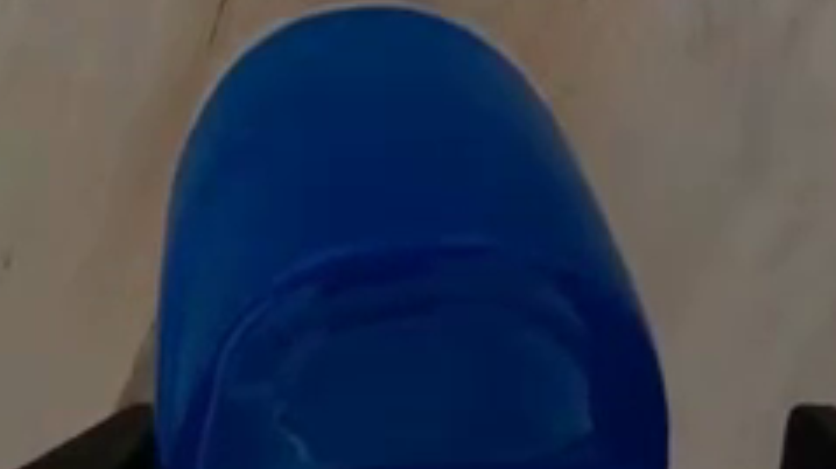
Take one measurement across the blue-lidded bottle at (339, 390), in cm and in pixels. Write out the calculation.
Physical span ≈ 3.9 cm
Opposite edges: (159, 390), (662, 390)
Apparent span = 662 - 159 = 503 px
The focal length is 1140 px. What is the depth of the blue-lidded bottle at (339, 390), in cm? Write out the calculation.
Distance = focal length × physical span / apparent span = 1140 × 3.9 / 503 = 8.8 cm
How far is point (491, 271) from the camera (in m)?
0.085
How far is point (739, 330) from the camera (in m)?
0.178
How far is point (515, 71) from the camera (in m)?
0.164
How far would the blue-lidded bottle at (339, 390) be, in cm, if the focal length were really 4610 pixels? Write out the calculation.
Distance = focal length × physical span / apparent span = 4610 × 3.9 / 503 = 35.7 cm
